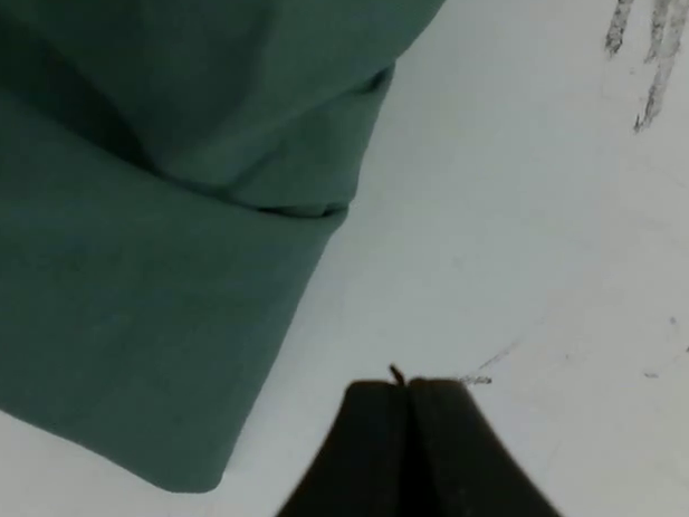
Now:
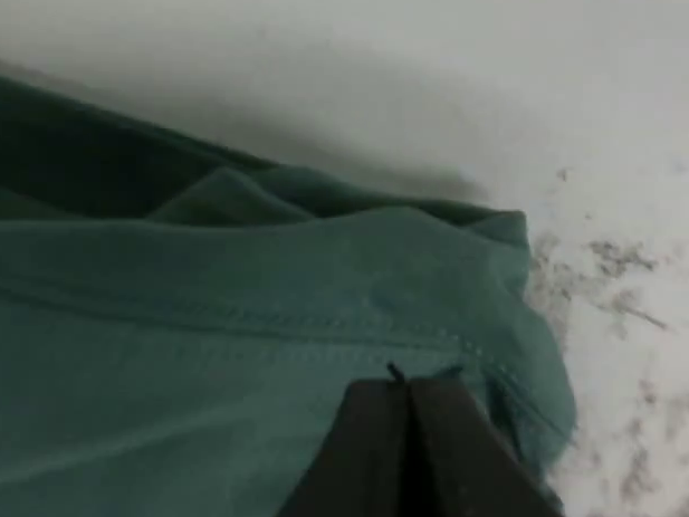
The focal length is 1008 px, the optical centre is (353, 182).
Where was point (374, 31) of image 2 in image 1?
out of view
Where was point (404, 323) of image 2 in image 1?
out of view
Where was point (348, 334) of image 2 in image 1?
out of view
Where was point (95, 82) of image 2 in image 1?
out of view
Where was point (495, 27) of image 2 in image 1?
out of view
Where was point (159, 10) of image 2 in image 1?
out of view
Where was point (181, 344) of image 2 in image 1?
out of view
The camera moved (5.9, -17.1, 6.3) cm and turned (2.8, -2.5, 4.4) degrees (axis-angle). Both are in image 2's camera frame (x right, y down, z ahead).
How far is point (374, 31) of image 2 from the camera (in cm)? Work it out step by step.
Same point in image 1: out of view, so can't triangulate
Depth ≈ 20.0 cm
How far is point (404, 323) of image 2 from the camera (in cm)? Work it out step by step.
Same point in image 1: out of view, so can't triangulate
Depth ≈ 18.8 cm
